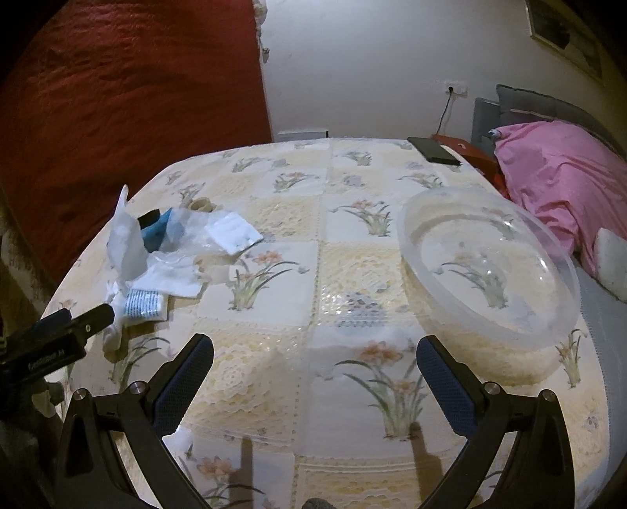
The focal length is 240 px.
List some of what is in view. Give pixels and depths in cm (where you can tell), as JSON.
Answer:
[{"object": "pink blanket", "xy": [556, 176]}, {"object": "dark phone", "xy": [433, 150], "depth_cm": 43.5}, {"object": "clear plastic bowl", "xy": [489, 266]}]

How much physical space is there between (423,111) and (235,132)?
1.282 m

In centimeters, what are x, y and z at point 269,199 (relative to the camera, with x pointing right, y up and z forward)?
(-6.4, 9.5, 33.2)

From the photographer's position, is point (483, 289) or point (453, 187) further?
point (453, 187)

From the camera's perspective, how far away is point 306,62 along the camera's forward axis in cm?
125.7

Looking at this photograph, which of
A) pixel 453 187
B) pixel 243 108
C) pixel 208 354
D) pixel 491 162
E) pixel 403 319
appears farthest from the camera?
pixel 243 108

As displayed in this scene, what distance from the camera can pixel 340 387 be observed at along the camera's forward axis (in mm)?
150

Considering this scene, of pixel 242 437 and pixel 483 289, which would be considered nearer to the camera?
pixel 242 437

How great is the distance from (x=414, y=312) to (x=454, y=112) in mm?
1804

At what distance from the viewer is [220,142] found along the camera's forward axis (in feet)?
3.533

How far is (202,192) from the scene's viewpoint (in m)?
0.382

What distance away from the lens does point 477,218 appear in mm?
268

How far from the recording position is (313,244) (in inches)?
10.06

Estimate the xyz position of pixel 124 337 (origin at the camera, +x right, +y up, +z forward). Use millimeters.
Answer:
(-195, -74, 184)

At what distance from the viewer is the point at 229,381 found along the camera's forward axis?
0.513 feet

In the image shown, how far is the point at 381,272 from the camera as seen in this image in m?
0.220

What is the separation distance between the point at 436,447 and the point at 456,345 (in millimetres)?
81

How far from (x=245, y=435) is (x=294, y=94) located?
1.929 m
